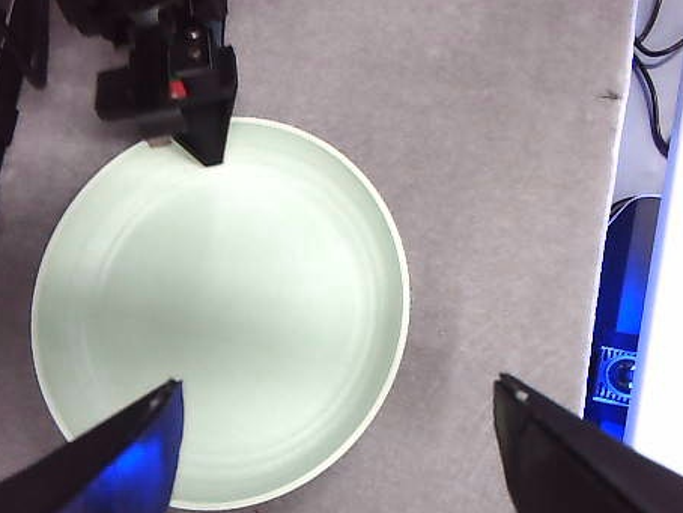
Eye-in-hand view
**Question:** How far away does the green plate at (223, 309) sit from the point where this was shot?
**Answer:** 36.6 centimetres.

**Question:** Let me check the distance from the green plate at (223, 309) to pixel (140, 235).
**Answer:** 6.5 centimetres.

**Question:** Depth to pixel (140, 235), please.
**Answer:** 38.2 centimetres.

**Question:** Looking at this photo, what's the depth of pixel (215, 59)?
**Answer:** 33.0 centimetres.

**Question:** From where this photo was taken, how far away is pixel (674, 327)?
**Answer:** 34.0 centimetres.

